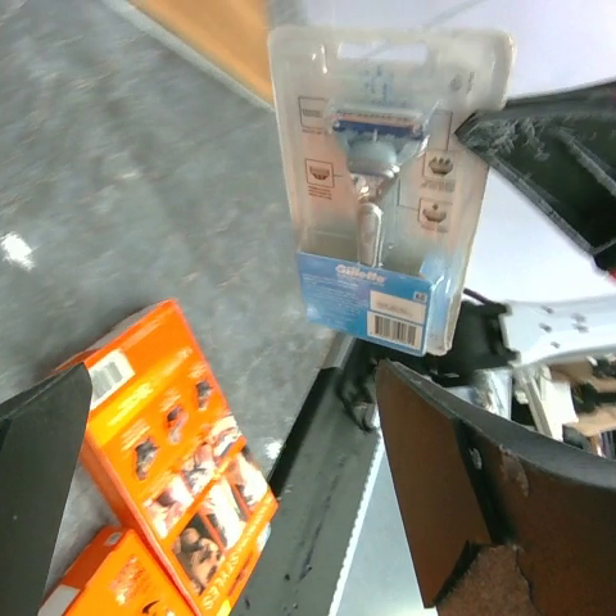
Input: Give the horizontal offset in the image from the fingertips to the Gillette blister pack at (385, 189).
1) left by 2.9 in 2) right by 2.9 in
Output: 2
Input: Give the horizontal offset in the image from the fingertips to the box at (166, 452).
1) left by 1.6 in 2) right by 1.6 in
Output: 1
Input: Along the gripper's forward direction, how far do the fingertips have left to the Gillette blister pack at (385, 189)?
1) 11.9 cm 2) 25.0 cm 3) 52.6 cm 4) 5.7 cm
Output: 1
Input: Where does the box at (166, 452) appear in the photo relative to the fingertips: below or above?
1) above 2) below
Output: 2
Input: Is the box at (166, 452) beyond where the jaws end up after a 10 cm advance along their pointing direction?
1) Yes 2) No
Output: 2
